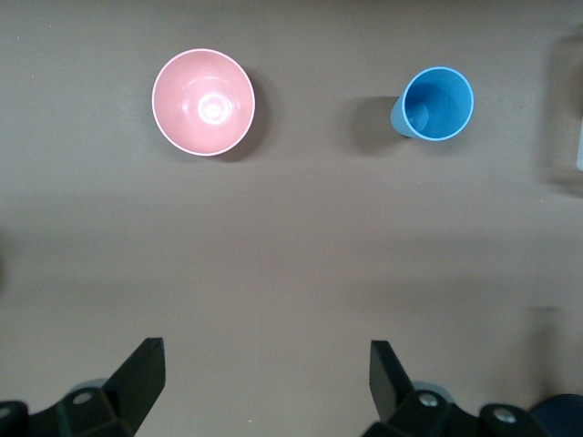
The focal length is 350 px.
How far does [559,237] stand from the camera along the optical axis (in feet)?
1.740

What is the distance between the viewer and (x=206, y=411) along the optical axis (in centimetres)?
58.5

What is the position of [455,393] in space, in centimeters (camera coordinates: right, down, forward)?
(26.5, 28.5, 57.1)

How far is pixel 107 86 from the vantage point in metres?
0.512

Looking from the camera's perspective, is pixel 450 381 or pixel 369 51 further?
pixel 450 381

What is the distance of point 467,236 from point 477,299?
10.4 cm

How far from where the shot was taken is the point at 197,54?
45.8 cm

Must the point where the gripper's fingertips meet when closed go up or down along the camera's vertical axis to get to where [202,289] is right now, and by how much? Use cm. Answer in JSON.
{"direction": "down", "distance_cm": 4.9}

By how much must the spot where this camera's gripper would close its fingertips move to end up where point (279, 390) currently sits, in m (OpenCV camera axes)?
(-0.013, 0.220, 0.412)

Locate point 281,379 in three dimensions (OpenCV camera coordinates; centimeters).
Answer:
(-2.1, 26.0, 57.3)

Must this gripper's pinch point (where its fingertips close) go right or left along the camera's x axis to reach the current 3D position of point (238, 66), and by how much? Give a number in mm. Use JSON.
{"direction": "left", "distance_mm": 61}

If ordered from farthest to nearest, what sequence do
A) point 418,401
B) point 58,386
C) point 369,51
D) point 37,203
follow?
point 58,386 → point 37,203 → point 369,51 → point 418,401

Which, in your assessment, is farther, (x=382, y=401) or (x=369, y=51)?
(x=369, y=51)

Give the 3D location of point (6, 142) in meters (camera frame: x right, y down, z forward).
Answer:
(-0.432, -0.117, 0.525)

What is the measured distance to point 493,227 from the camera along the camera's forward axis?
53.0 cm

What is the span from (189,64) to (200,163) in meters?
0.136

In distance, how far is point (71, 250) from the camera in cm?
54.8

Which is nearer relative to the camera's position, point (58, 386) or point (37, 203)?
point (37, 203)

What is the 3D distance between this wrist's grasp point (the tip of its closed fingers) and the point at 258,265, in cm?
38.4

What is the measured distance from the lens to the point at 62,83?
512mm

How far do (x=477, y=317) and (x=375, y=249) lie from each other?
19.7 centimetres

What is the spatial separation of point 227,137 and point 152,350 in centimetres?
40.7

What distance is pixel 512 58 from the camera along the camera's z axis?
495mm

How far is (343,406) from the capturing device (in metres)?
0.578

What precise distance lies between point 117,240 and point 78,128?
176 mm

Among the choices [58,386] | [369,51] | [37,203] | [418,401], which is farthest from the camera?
[58,386]

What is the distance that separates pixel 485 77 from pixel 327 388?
0.532 meters
